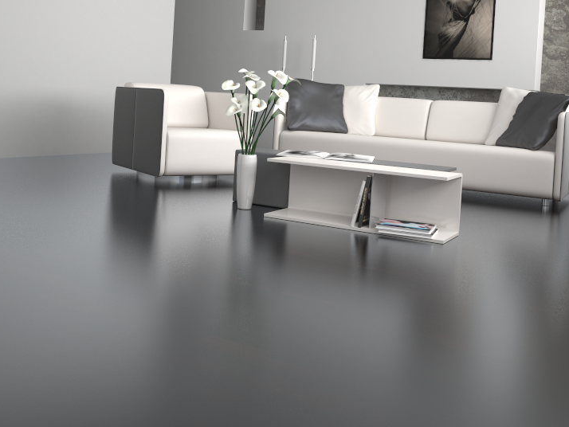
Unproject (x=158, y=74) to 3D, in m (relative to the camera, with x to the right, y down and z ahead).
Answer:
(-1.37, -1.49, 7.42)

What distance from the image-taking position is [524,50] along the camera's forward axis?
7.08 metres

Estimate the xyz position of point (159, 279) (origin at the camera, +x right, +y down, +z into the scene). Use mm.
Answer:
(-427, 222, 2443)

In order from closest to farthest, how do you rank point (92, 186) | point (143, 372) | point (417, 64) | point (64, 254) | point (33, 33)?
point (143, 372) < point (64, 254) < point (92, 186) < point (33, 33) < point (417, 64)

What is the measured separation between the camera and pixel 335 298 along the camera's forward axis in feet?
7.75

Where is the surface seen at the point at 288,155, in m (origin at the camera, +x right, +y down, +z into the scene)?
(0.03, -0.33, 3.98)

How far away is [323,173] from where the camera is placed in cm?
394

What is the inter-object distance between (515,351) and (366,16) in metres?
6.46

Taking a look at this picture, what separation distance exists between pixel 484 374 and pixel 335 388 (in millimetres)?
402

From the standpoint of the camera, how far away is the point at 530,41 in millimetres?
7039

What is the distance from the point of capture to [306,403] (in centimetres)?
156

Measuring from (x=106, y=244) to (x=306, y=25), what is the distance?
594 centimetres

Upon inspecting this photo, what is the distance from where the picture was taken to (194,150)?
492cm

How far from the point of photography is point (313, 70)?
794 centimetres

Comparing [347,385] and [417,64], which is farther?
[417,64]

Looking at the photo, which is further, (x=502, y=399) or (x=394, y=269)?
(x=394, y=269)

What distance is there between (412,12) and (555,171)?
338cm

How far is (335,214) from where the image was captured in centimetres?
393

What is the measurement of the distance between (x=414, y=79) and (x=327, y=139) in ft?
8.31

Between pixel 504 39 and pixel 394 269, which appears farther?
pixel 504 39

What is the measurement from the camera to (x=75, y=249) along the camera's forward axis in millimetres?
2782

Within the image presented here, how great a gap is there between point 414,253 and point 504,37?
4802mm

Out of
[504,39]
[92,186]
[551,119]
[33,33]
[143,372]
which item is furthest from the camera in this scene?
[504,39]
